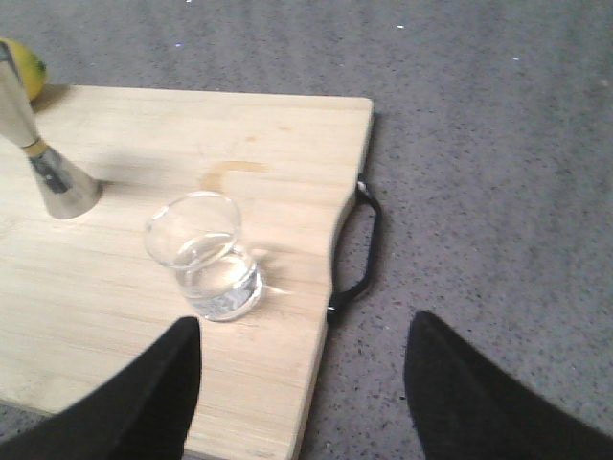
**Question:** Taking the pale brown stain seen at (212, 181) as the reference point, is the jigger seen at (69, 191) to the right or to the left in the picture?
**Answer:** left

**Question:** Based on the image, should the gripper go left or right to retreat from the lemon seen at (33, 69)?
**Answer:** right

**Question:** Against the lemon seen at (33, 69), is the jigger seen at (69, 191) down or up in the picture?
**Answer:** down

